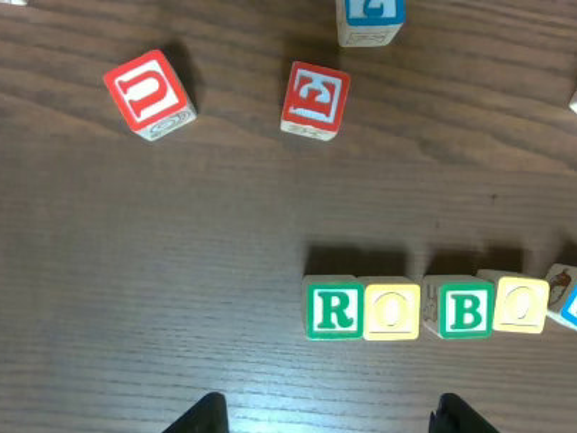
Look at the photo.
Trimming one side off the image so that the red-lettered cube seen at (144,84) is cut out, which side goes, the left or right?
Left.

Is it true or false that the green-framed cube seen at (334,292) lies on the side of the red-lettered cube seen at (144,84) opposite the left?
True.

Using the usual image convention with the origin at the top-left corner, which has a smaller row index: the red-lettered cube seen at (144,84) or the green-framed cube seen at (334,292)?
The red-lettered cube.

